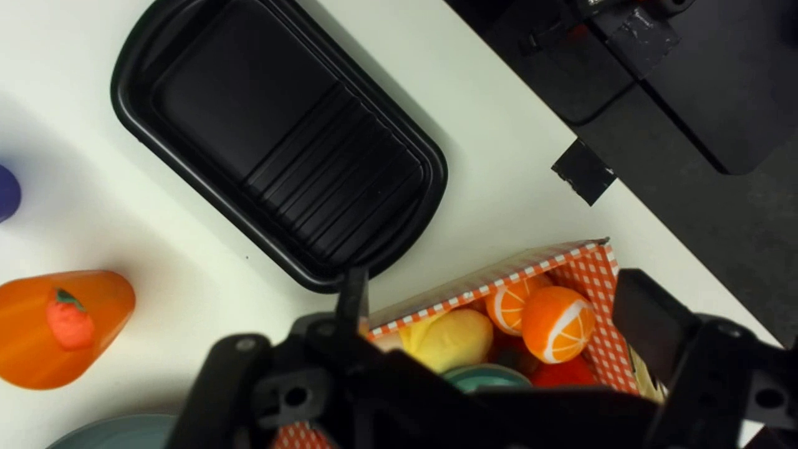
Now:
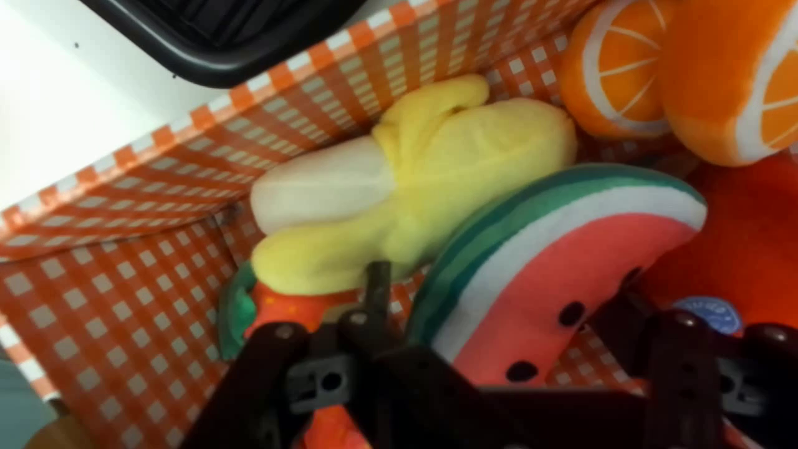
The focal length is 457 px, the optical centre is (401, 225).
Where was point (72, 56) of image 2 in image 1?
[245, 263]
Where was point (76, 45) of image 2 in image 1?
[246, 257]
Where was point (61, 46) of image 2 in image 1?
[239, 257]
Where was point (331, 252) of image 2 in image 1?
hidden
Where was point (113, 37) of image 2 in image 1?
[266, 256]
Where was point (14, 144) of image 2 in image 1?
[205, 304]
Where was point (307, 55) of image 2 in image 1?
[381, 330]
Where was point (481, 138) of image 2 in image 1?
[446, 336]
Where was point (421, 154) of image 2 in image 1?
[418, 344]
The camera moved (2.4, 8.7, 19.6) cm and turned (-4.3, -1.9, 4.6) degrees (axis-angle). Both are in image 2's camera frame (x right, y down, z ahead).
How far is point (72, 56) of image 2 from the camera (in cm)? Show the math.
Same point in image 1: (245, 263)
Lens distortion: small
With the camera's turn undone = (245, 263) rotated by (4.3, 1.9, -4.6) degrees = (264, 240)
Shift in x = 264 − 72 = 192 px
Pixels from centre = 264 − 401 = -137 px
Depth = (focal length × move right − pixels from centre × move ahead) / shift = (457 × 2.4 − (-137) × 19.6) / 192 = (1096.8 − (-2685.2)) / 192 = 3782 / 192 = 19.7 cm
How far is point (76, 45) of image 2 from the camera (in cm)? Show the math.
Same point in image 1: (246, 257)
Lens distortion: small
With the camera's turn undone = (246, 257) rotated by (4.3, 1.9, -4.6) degrees = (265, 234)
Shift in x = 265 − 76 = 189 px
Pixels from centre = 265 − 401 = -136 px
Depth = (focal length × move right − pixels from centre × move ahead) / shift = (457 × 2.4 − (-136) × 19.6) / 189 = (1096.8 − (-2665.6)) / 189 = 3762.4 / 189 = 19.9 cm
